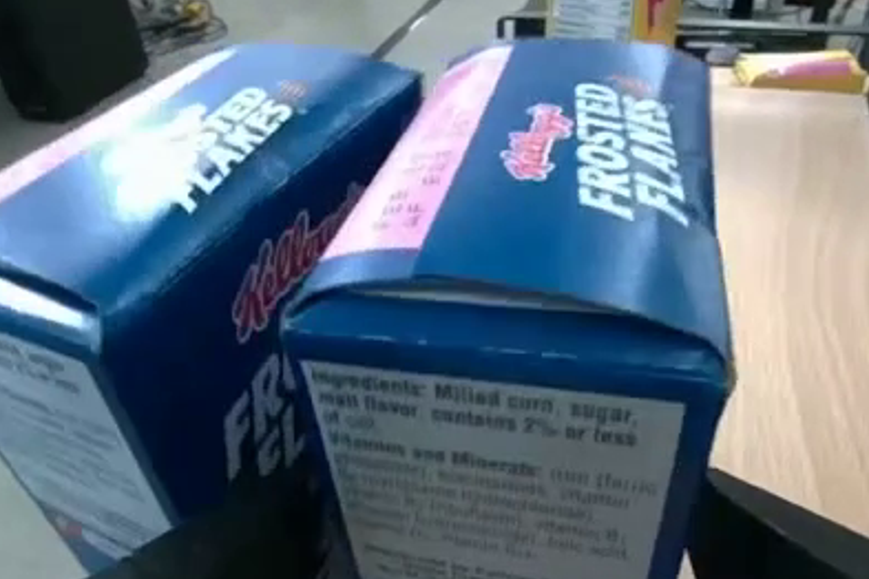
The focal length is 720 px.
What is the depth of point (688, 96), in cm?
10.1
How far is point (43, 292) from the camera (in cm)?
7.7
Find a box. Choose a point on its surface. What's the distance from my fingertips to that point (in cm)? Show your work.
Where the fingertips would meet: at (507, 502), depth ~ 11.0 cm
Box: at (507, 325), depth ~ 6.7 cm
Ahead = object depth - fingertip depth = 6.7 - 11.0 = -4.3 cm
Right of the fingertips ~ -0.4 cm
Down from the fingertips ~ -2.4 cm
Total distance = sqrt(ahead**2 + right**2 + down**2) = sqrt((-4.3)**2 + (-0.4)**2 + (-2.4)**2) = 4.9 cm
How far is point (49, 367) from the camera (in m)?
0.080
